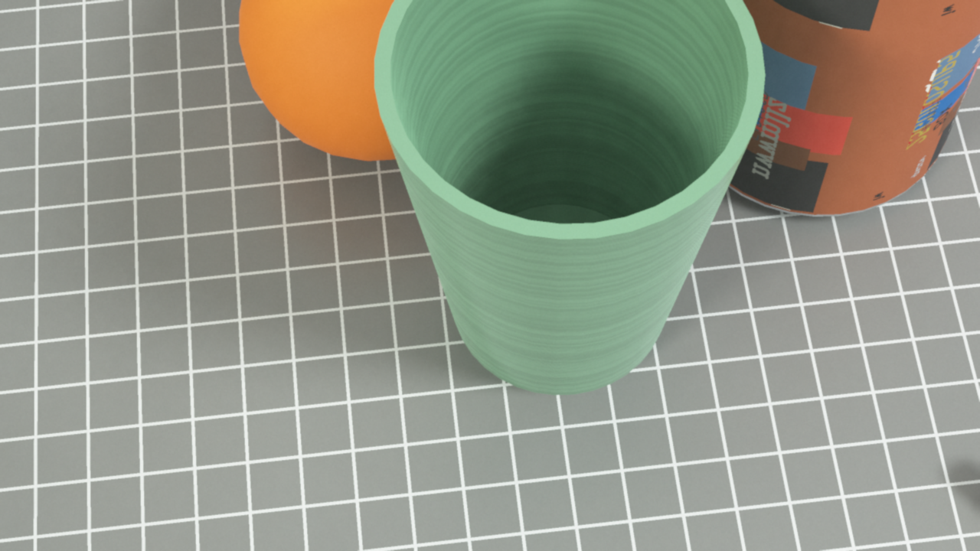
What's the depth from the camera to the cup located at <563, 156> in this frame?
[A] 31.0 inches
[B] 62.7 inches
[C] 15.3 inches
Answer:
C
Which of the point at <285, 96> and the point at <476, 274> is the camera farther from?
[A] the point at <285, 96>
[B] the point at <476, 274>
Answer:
A
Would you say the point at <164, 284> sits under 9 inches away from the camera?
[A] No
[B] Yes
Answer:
A
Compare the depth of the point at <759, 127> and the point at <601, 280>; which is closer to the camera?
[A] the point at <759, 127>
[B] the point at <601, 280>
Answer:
B
